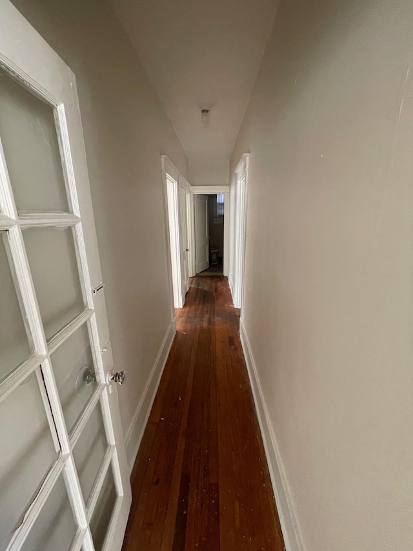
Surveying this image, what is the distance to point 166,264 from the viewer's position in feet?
7.91

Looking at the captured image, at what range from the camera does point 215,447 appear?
4.84ft

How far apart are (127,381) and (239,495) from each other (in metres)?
0.89

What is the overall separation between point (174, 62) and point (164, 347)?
2450mm

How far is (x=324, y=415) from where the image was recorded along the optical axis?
73cm

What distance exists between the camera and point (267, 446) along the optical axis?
140 cm

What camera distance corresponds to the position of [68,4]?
33.3 inches

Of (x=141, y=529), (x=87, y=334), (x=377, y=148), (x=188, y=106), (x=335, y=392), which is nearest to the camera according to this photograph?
(x=377, y=148)

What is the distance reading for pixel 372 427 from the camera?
0.52 metres

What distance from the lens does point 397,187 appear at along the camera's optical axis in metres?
0.45

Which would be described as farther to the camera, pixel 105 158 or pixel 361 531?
pixel 105 158

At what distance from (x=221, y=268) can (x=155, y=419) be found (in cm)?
484

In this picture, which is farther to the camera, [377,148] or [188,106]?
[188,106]

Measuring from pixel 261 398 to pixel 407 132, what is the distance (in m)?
1.69

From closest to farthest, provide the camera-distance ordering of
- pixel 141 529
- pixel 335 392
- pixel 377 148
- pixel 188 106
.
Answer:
1. pixel 377 148
2. pixel 335 392
3. pixel 141 529
4. pixel 188 106

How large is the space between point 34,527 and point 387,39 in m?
1.47

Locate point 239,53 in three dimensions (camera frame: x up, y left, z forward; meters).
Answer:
(1.57, -0.24, 1.58)

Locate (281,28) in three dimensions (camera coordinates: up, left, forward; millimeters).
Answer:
(1304, -398, 1179)

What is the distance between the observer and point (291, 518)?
995 mm

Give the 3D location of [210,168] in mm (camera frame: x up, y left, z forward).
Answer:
(2244, -88, 4695)

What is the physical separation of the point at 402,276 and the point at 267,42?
1845 mm

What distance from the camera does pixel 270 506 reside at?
1.17 meters

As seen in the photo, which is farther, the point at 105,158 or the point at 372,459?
the point at 105,158
